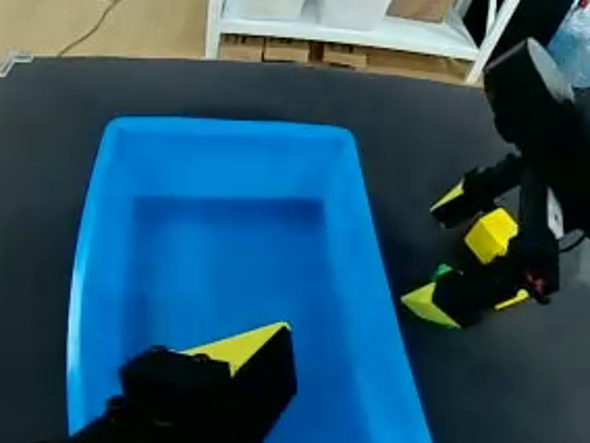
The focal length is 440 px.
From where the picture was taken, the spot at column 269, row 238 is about 0.319 m away.
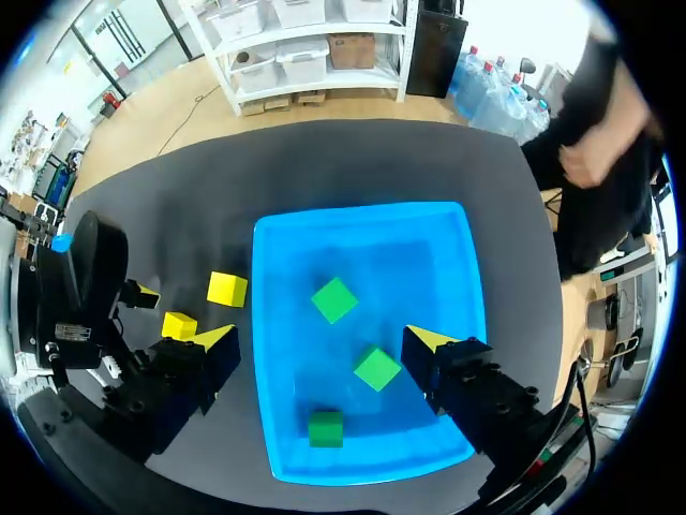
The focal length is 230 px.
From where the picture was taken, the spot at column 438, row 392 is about 0.066 m away.
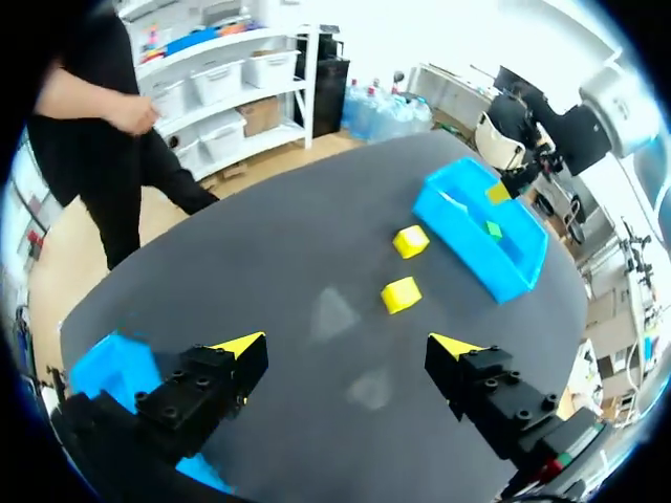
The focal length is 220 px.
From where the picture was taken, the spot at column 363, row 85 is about 1.658 m away.
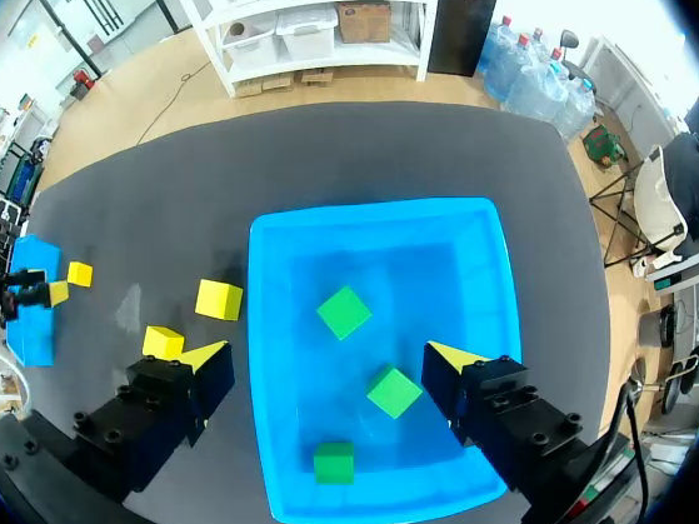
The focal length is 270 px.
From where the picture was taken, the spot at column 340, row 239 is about 0.196 m away.
